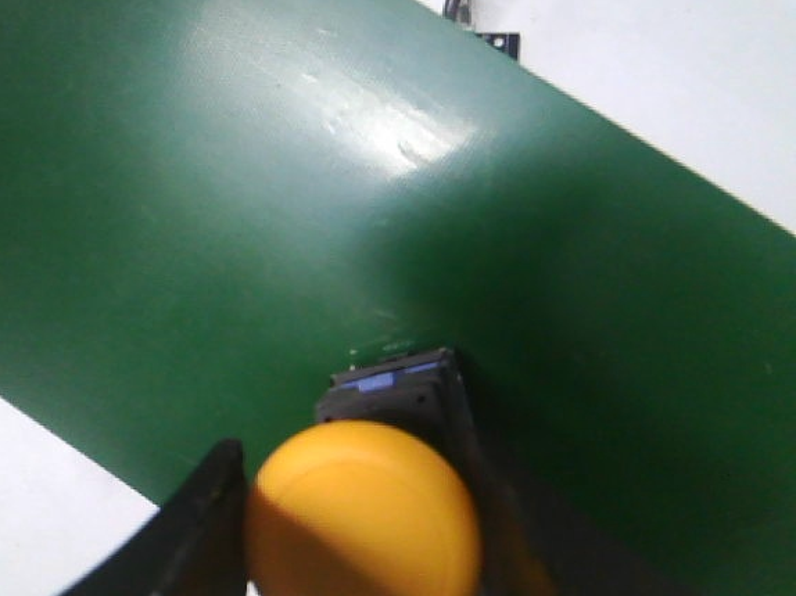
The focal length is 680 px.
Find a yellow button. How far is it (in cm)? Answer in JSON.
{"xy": [362, 544], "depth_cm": 9.4}
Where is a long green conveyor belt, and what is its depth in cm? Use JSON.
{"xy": [200, 200], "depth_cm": 18.0}
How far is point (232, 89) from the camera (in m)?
0.17
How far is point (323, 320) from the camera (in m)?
0.18
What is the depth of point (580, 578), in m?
0.07
